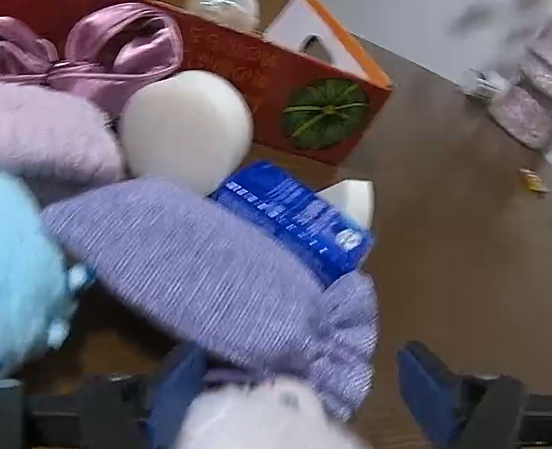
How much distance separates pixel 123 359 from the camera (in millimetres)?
179

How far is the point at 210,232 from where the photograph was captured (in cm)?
18.8

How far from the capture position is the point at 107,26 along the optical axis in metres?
0.231

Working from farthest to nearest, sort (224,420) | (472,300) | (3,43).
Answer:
1. (472,300)
2. (3,43)
3. (224,420)

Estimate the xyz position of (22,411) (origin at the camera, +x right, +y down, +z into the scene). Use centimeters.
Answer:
(-4.7, 3.4, 8.4)

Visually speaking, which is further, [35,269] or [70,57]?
[70,57]

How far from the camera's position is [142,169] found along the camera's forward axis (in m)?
0.250

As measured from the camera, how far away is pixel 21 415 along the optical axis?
82 millimetres

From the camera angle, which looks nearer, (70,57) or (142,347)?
(142,347)

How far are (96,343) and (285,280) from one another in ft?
0.239

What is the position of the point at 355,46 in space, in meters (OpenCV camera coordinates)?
(0.062, -0.141, 0.393)

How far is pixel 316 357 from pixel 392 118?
398 millimetres

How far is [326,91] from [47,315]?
233mm

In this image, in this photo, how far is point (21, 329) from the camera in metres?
0.137

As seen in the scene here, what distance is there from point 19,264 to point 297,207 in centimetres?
14.1

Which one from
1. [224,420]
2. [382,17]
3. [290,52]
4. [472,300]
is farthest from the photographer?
[382,17]

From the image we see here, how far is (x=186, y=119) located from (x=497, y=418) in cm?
19.3

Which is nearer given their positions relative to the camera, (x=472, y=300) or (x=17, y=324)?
(x=17, y=324)

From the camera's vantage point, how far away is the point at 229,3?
40.2 centimetres

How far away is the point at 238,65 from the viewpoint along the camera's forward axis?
0.975 ft

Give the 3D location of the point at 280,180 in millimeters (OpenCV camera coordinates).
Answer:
(2, -22, 267)

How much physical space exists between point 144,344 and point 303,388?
0.068 m

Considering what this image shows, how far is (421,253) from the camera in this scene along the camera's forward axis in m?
0.342
